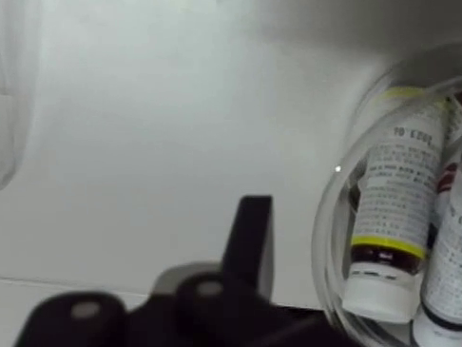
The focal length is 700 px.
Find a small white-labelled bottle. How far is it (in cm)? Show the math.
Pixel: (391, 226)
Opposite edges: (376, 319), (408, 117)
Span in the image = sqrt((408 - 376)**2 + (319 - 117)**2) = 205 px
True span ~ 6.7 cm
Distance = focal length * true span / span in the image = 700 * 6.7 / 205 = 22.9 cm
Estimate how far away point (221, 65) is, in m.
0.265
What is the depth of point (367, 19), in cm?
25.7
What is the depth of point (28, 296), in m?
0.309
